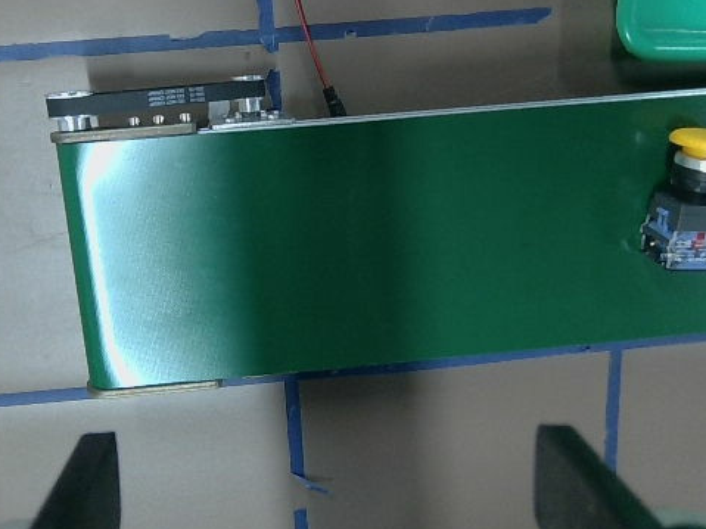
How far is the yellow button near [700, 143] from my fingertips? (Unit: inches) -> I'd put it at 13.1 in.
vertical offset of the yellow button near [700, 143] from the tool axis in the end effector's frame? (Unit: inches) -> It's 2.5 in up.
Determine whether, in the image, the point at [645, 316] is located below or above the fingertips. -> The point at [645, 316] appears above the fingertips in the image.
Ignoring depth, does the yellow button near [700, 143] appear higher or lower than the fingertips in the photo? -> In the photo, the yellow button near [700, 143] appears higher than the fingertips.
